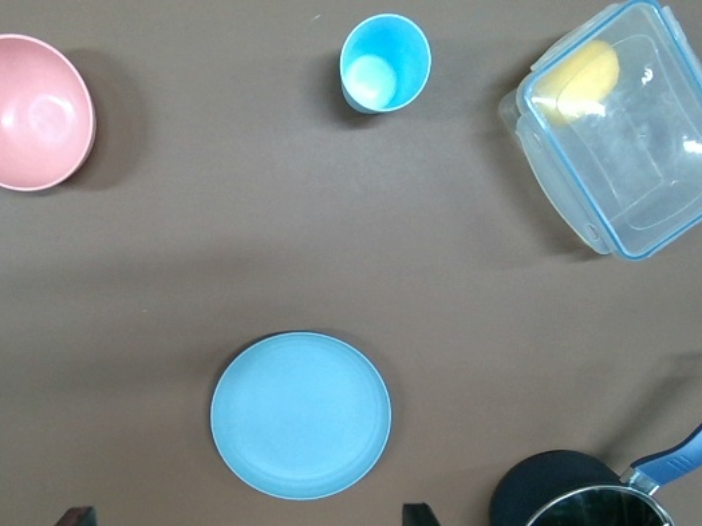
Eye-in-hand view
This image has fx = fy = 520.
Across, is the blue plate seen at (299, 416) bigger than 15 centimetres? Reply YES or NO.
YES
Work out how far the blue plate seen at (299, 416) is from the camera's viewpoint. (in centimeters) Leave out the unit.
58.8
